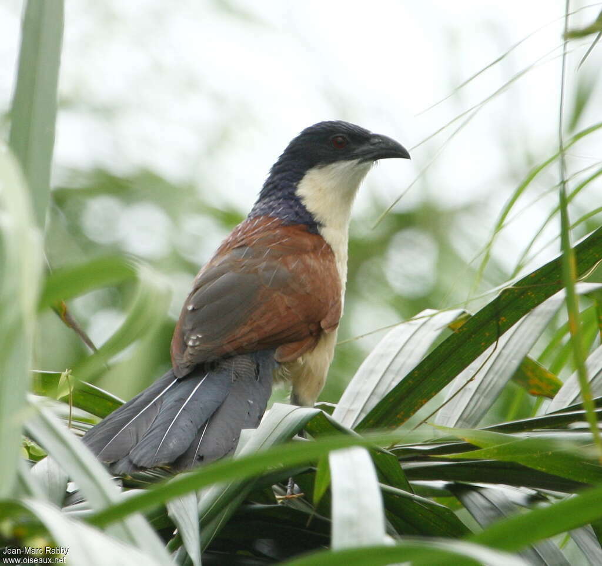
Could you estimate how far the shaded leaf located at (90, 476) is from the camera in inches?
33.9 inches
